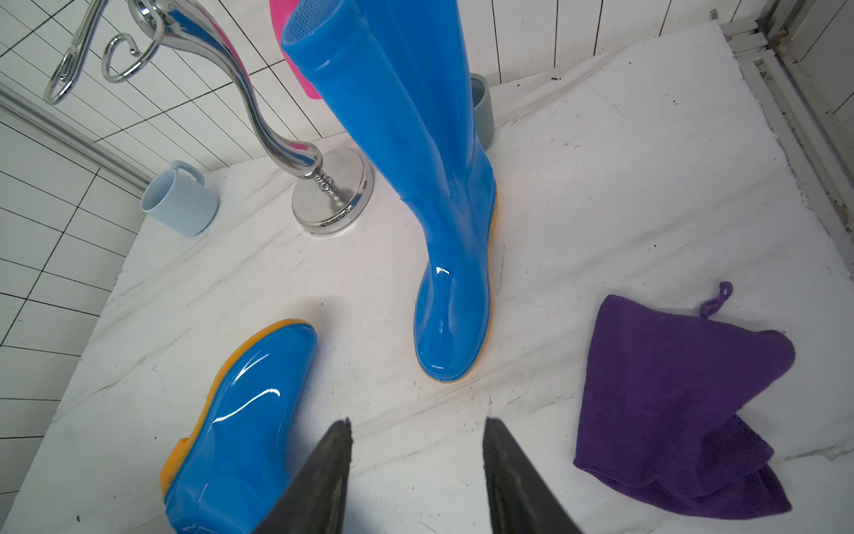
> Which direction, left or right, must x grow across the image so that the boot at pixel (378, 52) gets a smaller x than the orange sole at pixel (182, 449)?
Left.
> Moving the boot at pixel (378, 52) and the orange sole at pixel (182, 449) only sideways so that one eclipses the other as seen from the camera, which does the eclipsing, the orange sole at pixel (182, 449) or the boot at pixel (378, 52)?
The boot.
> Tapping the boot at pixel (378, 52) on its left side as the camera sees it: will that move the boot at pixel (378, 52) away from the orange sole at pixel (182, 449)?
Yes.
